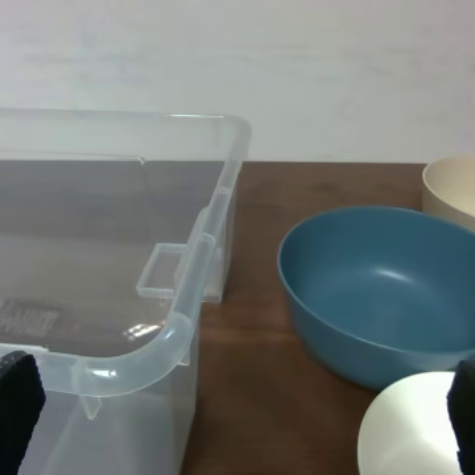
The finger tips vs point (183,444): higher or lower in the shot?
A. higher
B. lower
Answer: A
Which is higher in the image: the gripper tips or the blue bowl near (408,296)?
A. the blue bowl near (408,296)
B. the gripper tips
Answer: A
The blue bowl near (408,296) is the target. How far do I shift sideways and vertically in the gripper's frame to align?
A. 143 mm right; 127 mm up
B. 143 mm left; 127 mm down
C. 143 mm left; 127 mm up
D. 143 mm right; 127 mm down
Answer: D
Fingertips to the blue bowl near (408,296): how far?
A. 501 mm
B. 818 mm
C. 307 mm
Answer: C
